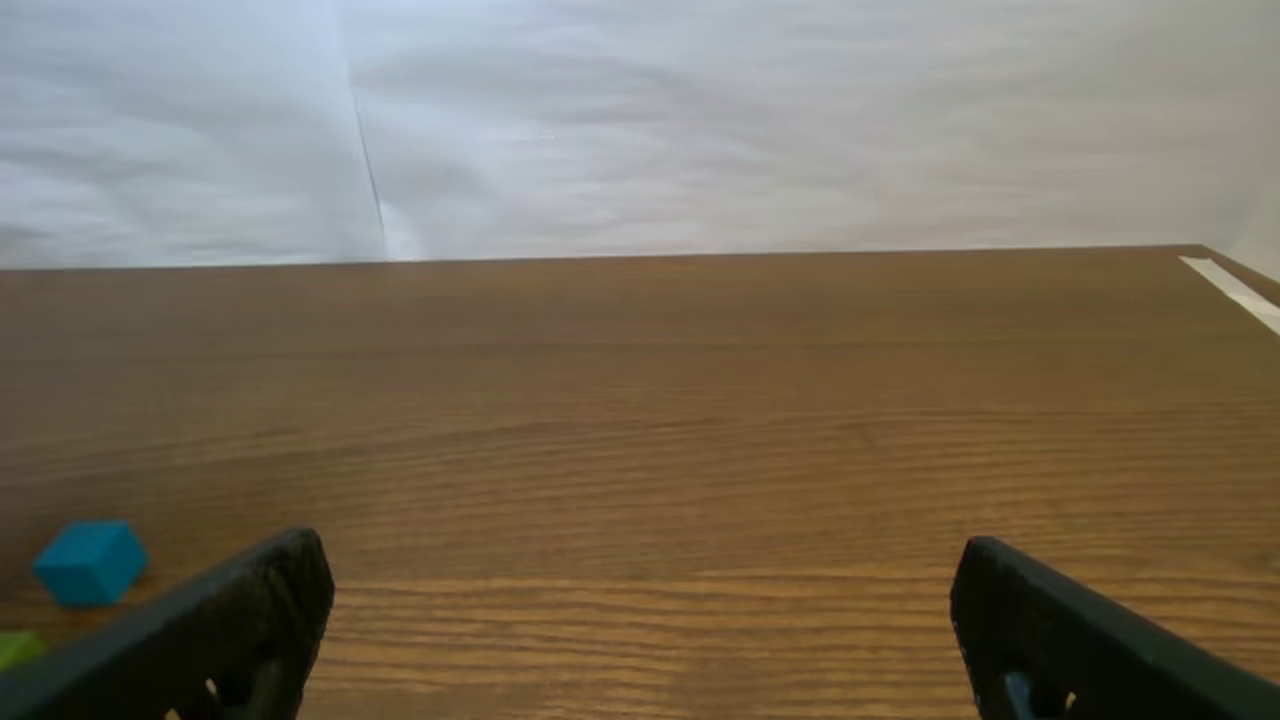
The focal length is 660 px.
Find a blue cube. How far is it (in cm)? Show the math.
Pixel: (91, 561)
Endpoints: (60, 531), (124, 595)
Size in the image = sqrt((124 - 60)**2 + (595 - 531)**2) = 91 px
True size ~ 4.1 cm
Distance = focal length * true size / size in the image = 660 * 4.1 / 91 = 29.7 cm
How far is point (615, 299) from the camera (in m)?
0.564
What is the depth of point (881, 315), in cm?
53.4
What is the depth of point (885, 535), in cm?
33.5
